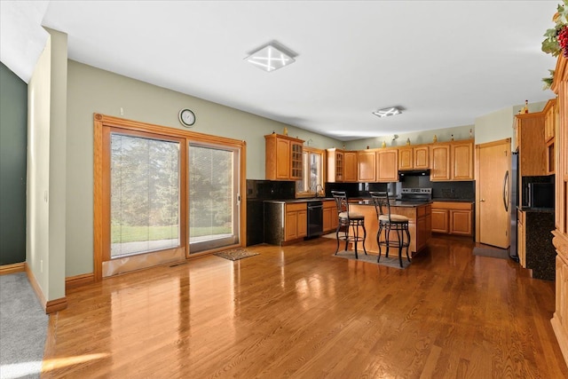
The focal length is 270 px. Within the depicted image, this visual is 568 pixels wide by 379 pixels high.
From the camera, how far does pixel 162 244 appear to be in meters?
4.22

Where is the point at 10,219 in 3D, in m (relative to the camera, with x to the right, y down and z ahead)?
(-3.98, 0.44, 3.95)

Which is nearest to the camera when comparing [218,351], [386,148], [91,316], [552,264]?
[218,351]

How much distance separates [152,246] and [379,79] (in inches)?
162

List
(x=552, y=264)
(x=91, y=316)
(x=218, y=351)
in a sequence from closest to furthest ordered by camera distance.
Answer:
(x=218, y=351)
(x=91, y=316)
(x=552, y=264)

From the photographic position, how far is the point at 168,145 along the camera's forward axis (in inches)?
168

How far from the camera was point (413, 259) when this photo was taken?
4.43 metres

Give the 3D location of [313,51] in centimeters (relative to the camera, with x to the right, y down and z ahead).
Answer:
(33, -155, 304)

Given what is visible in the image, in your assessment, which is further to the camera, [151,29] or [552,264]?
[552,264]

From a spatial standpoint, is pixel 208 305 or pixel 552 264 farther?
pixel 552 264

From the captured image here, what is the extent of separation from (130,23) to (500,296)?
4702 mm

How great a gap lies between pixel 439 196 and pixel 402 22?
5.71 m

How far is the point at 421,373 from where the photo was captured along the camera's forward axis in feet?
5.72

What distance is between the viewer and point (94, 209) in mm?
3428

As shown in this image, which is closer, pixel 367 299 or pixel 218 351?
pixel 218 351

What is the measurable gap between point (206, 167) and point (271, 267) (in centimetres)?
211

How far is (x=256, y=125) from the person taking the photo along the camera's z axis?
227 inches

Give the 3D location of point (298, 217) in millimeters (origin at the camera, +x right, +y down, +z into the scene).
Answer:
(319, 599, 5922)

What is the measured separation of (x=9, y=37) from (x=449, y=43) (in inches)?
187

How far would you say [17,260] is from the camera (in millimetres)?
3994

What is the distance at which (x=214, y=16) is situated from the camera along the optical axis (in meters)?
2.45

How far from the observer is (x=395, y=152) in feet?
24.5

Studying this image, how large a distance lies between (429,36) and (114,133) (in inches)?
156
